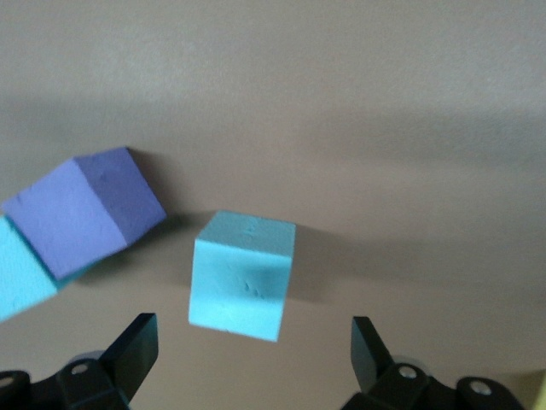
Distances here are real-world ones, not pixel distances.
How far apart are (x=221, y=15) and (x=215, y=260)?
15.5 cm

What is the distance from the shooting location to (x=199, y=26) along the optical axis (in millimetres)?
214

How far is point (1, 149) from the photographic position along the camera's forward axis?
254mm

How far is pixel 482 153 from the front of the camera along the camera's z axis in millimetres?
220

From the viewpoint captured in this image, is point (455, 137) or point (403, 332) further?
point (403, 332)

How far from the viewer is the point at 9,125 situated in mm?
247

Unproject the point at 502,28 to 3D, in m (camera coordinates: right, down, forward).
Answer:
(0.136, -0.108, 0.198)

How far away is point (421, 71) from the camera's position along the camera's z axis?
0.685 ft

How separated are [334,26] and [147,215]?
0.574ft

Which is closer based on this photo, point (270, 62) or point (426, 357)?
point (270, 62)

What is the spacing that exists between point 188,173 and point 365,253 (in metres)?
0.145

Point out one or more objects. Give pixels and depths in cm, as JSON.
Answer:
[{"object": "cyan block", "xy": [243, 275], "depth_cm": 19.8}, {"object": "purple block", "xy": [86, 209], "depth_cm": 19.5}]

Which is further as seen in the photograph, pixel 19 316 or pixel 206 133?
pixel 19 316

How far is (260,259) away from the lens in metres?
0.194

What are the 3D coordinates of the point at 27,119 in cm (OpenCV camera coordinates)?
(-18.5, -6.7, 24.4)

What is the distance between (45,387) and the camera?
102 mm

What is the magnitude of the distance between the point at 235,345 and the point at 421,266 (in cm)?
16.9

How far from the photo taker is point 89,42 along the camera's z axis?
0.732ft
